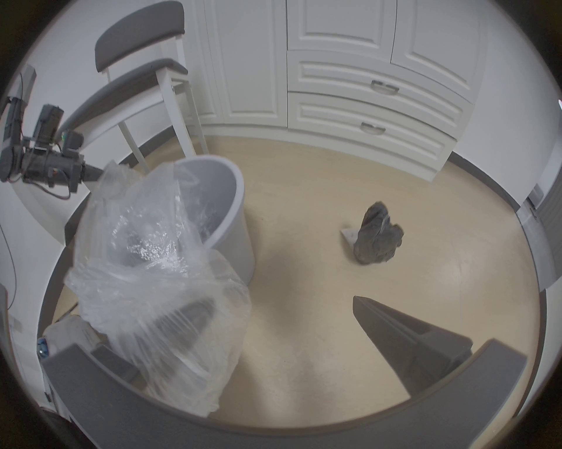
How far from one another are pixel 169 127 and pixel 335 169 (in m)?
1.277

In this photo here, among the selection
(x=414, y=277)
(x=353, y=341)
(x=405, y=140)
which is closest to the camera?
(x=353, y=341)

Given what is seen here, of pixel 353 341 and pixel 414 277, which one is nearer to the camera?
pixel 353 341

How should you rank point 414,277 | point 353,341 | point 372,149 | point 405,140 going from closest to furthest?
point 353,341 < point 414,277 < point 405,140 < point 372,149

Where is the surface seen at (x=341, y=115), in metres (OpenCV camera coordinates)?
(0.262, -0.477, 0.550)

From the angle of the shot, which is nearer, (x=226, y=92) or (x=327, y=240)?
(x=327, y=240)

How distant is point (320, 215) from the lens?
0.461m

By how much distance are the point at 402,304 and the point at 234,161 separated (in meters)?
0.811

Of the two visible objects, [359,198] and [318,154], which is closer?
[359,198]

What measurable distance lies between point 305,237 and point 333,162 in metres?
0.422

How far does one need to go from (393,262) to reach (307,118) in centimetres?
68.6

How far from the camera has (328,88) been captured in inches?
18.66

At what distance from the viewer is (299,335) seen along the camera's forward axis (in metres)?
0.277

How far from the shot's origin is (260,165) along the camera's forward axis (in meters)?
0.633

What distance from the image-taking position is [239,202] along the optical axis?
0.169 m

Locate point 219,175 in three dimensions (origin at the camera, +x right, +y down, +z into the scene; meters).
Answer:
(-0.105, -0.085, 0.243)

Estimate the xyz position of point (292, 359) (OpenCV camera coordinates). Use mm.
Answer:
(22, 274, 247)

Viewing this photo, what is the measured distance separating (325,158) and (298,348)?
2.331 ft

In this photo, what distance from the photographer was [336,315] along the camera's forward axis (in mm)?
296

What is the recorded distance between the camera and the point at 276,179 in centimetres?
57.1

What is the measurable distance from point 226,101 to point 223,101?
0.91 inches

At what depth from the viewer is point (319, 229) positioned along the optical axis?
43.1cm

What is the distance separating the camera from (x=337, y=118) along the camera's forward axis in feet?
1.857
